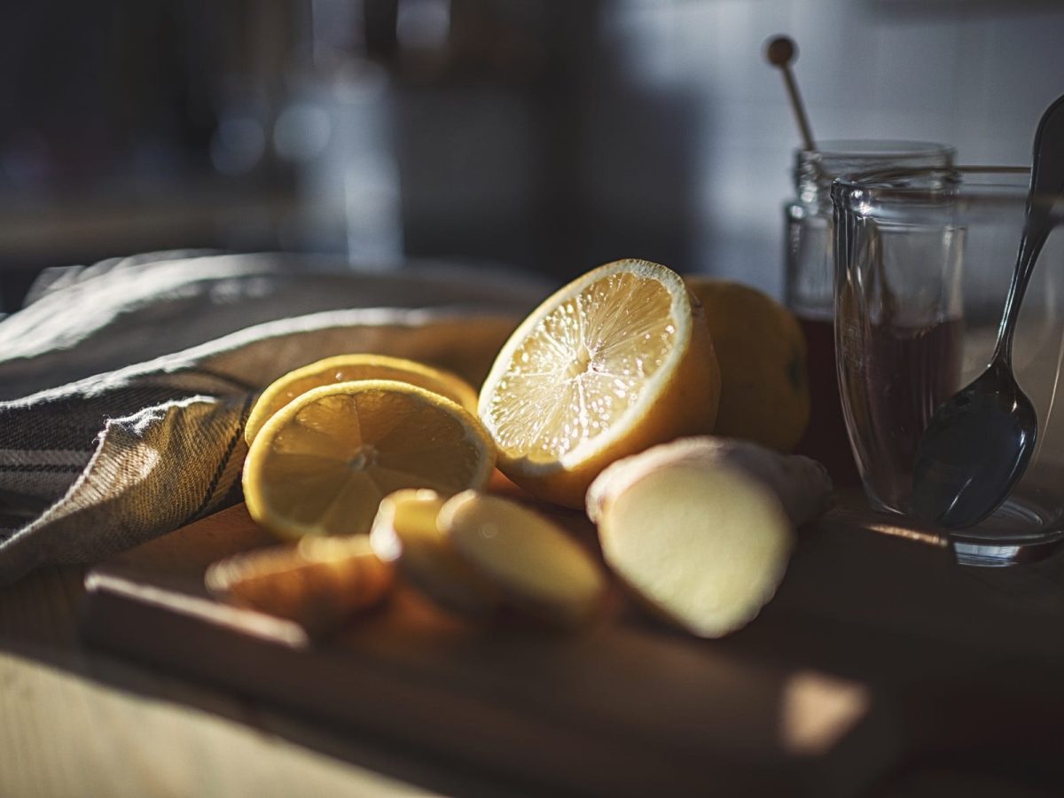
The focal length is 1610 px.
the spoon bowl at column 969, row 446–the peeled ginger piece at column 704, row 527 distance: 9 centimetres
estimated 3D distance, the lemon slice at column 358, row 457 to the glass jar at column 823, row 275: 16 centimetres
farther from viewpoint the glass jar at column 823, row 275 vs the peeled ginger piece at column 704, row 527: the glass jar
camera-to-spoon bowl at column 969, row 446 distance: 41 centimetres
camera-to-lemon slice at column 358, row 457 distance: 41 centimetres
